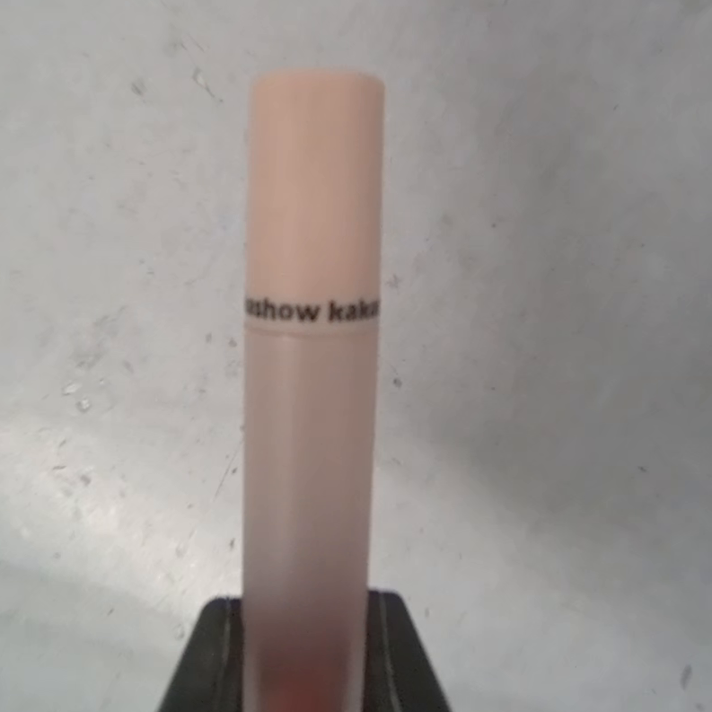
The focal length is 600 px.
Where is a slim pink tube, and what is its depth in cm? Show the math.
Location: (317, 119)
Endpoints: (245, 432), (373, 435)
Span in pixels = √((373 − 245)² + (435 − 432)²) = 128 px
Actual span ≈ 1.7 cm
Depth = focal length × actual span ÷ span in pixels = 600 × 1.7 ÷ 128 = 8.0 cm
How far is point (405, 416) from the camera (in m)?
0.151
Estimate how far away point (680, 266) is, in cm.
14.0
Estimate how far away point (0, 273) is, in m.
0.165
